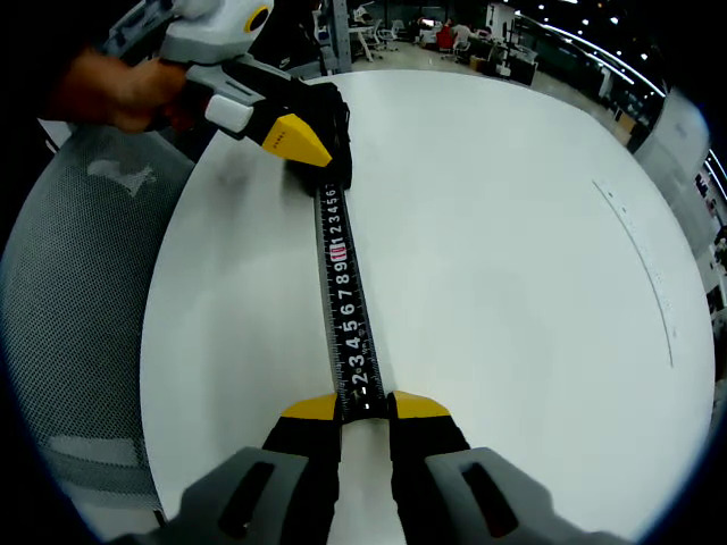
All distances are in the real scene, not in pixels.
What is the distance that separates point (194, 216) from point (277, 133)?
0.500 feet

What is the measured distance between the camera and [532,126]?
28.0 centimetres

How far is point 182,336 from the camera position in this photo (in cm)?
14.7

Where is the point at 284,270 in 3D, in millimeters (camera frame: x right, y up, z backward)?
(-60, 7, -168)

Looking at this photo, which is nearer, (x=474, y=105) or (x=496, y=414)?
(x=496, y=414)

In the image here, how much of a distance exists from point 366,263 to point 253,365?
0.339 ft

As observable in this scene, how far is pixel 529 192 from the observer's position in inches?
7.79

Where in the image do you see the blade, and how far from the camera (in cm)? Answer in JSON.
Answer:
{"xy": [343, 284], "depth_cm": 14.4}

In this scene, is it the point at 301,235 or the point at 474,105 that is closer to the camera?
the point at 301,235

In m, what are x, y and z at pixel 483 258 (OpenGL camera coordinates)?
(0.087, 0.017, -0.165)

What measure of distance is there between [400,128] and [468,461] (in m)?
0.31

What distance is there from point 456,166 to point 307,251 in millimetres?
170

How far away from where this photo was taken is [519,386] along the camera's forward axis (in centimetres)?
12.2

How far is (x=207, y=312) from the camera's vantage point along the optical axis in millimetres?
156

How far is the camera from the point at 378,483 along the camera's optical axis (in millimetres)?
102

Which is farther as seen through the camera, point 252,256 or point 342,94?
point 342,94

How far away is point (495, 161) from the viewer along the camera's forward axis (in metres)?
0.22

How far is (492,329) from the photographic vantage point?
0.14 metres
